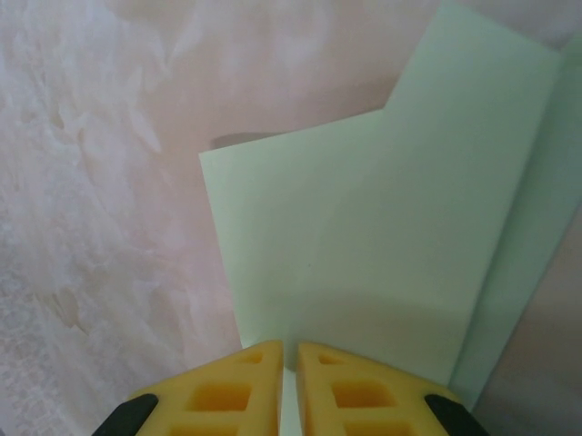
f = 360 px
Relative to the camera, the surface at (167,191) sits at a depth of 11.2 centimetres.
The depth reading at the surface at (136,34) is 10.3 centimetres.
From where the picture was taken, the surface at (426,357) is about 7.0 centimetres away.
